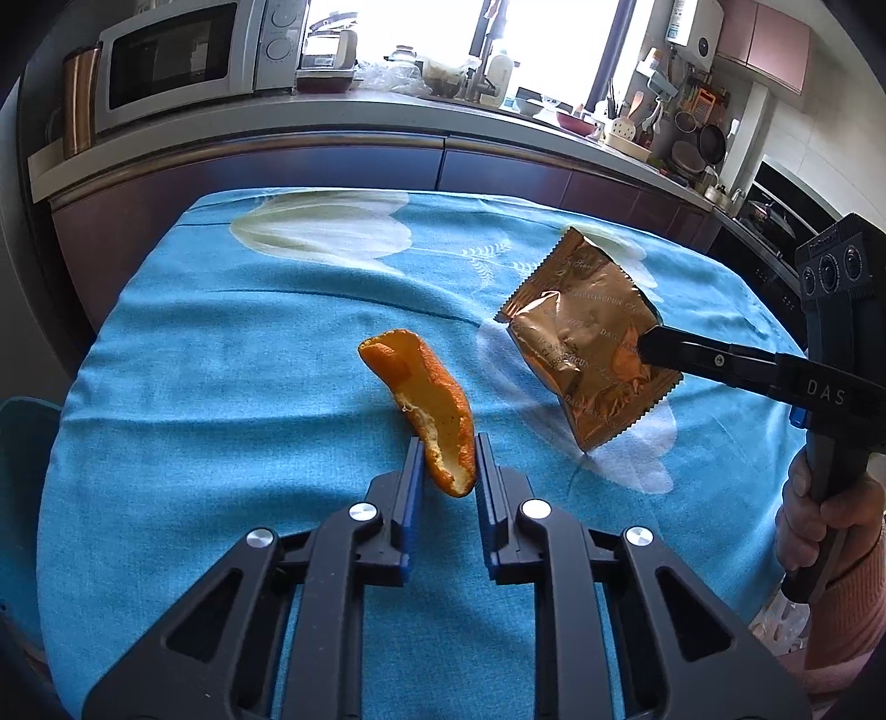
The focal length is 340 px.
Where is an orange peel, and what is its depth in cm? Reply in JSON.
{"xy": [422, 388], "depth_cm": 13.7}
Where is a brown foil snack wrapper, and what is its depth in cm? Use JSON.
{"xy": [576, 318], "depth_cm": 16.8}
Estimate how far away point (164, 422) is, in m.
0.110
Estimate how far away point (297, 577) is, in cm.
6.1
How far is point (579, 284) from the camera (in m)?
0.173
